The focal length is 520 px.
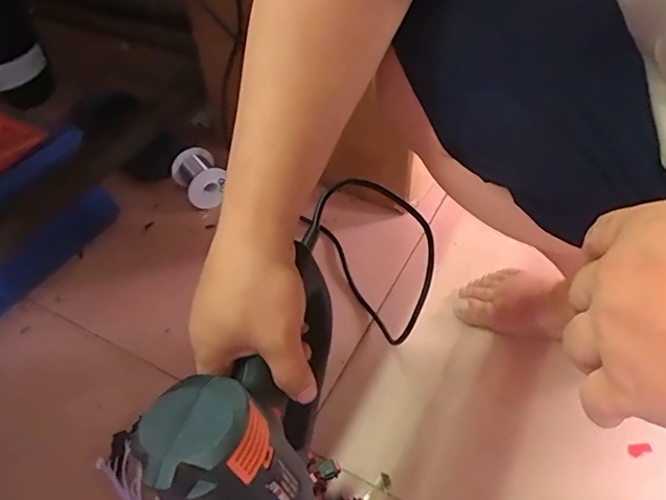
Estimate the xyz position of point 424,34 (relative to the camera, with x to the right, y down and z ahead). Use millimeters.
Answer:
(62, -146, 352)

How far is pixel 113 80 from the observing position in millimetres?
1131

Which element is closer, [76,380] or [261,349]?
[261,349]

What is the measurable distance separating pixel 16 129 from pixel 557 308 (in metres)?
0.649

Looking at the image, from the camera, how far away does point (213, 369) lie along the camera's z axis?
33.0 centimetres

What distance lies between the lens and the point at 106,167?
2.317 feet

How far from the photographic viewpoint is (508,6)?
353 millimetres

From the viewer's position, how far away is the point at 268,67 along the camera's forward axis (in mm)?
315

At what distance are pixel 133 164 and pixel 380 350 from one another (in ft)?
1.429

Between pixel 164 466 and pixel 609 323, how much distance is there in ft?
0.731

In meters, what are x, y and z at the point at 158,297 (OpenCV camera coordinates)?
(-0.234, 0.064, 0.700)

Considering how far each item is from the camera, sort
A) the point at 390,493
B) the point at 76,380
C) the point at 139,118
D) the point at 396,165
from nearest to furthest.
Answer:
1. the point at 390,493
2. the point at 76,380
3. the point at 396,165
4. the point at 139,118

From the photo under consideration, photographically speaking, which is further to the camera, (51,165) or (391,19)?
(51,165)

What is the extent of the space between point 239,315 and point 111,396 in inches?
15.50

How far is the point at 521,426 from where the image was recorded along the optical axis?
530 millimetres

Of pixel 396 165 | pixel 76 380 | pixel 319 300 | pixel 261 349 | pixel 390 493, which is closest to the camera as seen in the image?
pixel 261 349

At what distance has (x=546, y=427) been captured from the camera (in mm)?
527

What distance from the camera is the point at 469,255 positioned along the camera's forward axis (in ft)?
2.253

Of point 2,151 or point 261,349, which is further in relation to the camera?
point 2,151

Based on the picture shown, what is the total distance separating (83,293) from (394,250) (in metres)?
0.414

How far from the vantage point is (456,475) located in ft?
1.647

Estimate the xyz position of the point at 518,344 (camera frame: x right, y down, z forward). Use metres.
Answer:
(0.213, 0.108, 0.595)

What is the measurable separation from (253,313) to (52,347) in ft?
1.385
